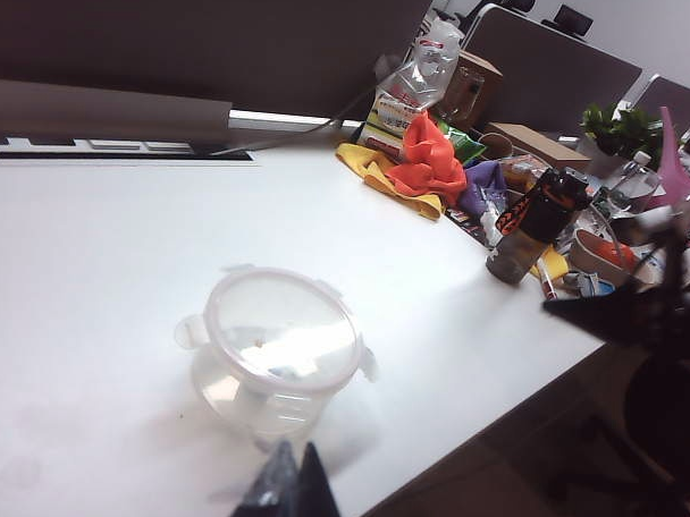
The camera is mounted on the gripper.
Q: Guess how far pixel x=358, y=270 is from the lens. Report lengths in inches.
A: 29.9in
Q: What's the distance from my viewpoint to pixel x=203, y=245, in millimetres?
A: 660mm
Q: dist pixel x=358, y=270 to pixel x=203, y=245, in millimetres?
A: 226mm
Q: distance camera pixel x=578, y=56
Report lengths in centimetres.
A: 158.0cm
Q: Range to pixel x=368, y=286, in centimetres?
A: 73.9cm
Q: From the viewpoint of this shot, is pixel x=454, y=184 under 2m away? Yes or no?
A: yes
